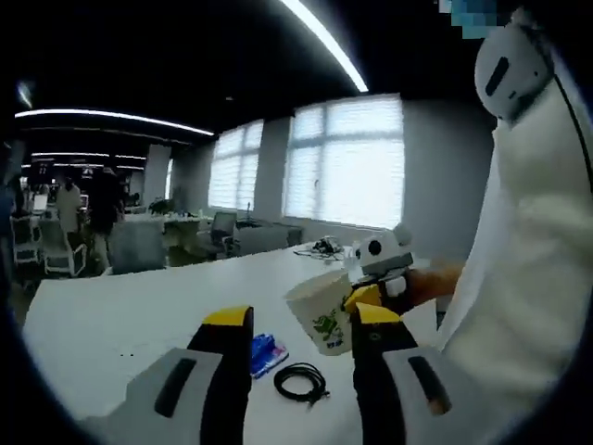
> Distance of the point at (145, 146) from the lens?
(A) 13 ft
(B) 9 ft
(A)
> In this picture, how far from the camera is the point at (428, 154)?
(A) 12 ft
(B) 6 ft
(B)
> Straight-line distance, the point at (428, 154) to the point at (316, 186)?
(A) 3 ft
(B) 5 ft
(B)
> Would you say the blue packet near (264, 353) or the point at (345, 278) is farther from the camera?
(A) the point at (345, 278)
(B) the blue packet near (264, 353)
(B)
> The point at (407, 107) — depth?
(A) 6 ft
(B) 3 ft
(A)
